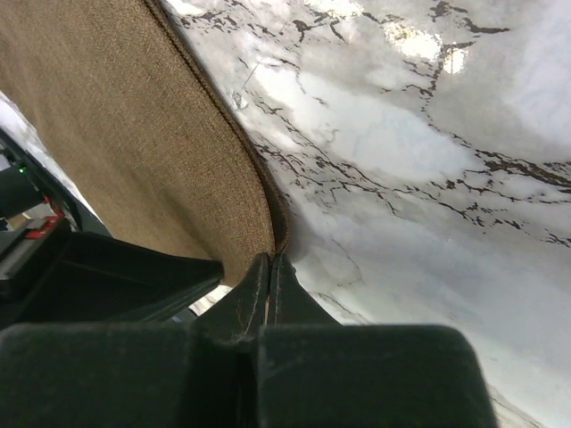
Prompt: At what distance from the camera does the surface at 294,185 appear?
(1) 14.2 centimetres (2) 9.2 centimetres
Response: 1

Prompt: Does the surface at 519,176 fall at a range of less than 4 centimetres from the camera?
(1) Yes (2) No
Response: 2

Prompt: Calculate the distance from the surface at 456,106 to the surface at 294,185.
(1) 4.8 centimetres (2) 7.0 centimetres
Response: 2

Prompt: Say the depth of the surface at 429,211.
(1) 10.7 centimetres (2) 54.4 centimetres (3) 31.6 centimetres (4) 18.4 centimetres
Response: 1

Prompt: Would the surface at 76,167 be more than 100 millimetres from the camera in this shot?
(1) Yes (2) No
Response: 1

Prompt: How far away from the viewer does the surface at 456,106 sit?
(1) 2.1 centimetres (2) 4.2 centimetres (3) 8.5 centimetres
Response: 3

